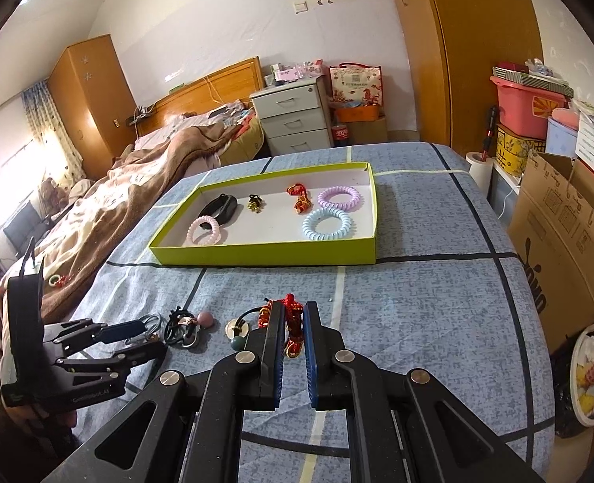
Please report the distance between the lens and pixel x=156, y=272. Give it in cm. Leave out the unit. 28.8
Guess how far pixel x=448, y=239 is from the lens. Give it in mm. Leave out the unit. 210
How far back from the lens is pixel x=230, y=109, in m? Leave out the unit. 1.462
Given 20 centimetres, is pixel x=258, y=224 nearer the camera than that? No.
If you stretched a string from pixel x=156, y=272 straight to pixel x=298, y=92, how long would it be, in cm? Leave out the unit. 124.4
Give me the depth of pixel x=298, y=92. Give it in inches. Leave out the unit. 45.8
